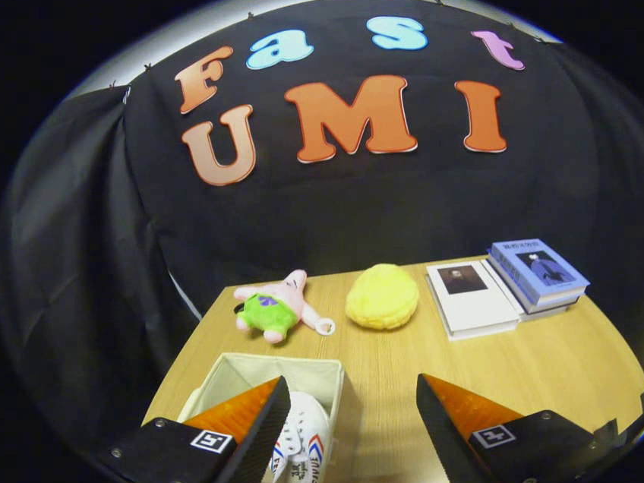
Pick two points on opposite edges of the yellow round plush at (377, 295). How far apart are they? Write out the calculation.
Actual size ≈ 14.5 cm
Edges: (351, 287), (416, 308)
Size in pixels = sqrt((416 - 351)^2 + (308 - 287)^2) = 68 px
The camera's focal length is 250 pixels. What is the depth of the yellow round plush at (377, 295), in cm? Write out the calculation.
Distance = focal length * actual size / size in pixels = 250 * 14.5 / 68 = 53.3 cm
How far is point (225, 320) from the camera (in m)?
0.647
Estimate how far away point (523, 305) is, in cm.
45.8
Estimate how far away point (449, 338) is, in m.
0.473
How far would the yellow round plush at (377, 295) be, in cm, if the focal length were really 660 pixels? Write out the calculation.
Distance = focal length * actual size / size in pixels = 660 * 14.5 / 68 = 140.7 cm
